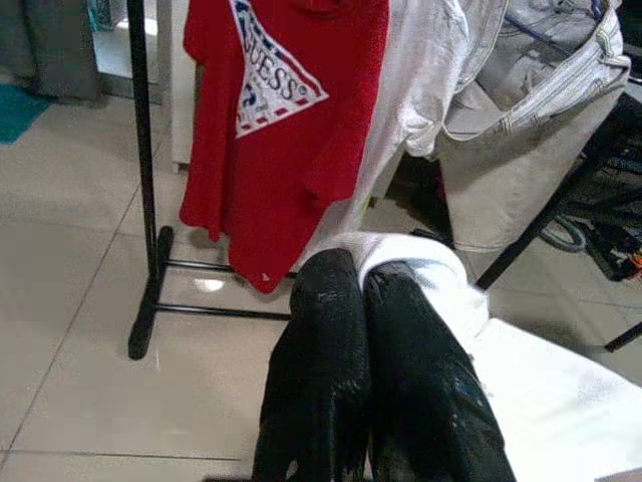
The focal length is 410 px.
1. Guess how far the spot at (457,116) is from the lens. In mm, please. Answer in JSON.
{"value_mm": 726}
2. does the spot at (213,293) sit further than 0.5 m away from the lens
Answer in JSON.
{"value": true}
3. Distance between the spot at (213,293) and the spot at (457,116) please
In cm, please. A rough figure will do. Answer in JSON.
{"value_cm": 68}
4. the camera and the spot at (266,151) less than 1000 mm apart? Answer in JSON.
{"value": true}
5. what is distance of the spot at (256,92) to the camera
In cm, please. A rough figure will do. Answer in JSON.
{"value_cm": 65}
